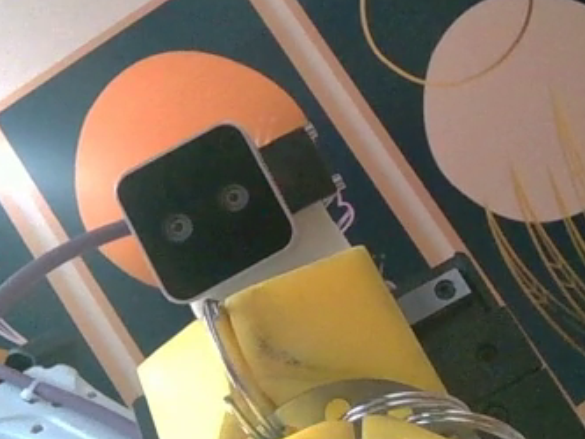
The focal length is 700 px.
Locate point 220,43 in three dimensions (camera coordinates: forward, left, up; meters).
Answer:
(0.764, 0.078, 0.194)

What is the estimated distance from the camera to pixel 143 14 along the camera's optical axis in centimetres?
77.2

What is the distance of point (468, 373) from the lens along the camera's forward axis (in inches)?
6.88

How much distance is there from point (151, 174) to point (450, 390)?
0.100 metres

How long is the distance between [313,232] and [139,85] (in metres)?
0.612

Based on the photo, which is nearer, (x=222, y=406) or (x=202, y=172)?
(x=222, y=406)

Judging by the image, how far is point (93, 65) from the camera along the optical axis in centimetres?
77.4

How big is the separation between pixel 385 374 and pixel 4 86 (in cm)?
76.2

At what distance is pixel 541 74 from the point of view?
73.3 centimetres

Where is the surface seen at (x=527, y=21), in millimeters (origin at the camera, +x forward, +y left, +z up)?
(737, -258, 217)

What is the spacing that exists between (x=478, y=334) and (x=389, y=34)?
2.026 feet

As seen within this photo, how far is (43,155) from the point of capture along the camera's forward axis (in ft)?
2.544

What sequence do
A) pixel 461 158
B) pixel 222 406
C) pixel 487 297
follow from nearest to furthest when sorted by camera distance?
pixel 222 406
pixel 487 297
pixel 461 158

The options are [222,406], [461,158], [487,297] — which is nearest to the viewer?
[222,406]

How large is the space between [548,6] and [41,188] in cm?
58.9

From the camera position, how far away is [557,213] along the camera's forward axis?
72.3 cm

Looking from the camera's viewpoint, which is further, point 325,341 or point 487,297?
point 487,297

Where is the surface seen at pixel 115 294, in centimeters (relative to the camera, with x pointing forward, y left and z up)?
(76.4, 18.9, -8.0)

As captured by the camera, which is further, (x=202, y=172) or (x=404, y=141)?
(x=404, y=141)

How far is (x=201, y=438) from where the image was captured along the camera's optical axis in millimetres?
119

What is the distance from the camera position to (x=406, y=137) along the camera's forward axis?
743 mm

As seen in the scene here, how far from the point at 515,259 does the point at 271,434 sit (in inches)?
26.10

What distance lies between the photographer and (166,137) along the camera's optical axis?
764mm
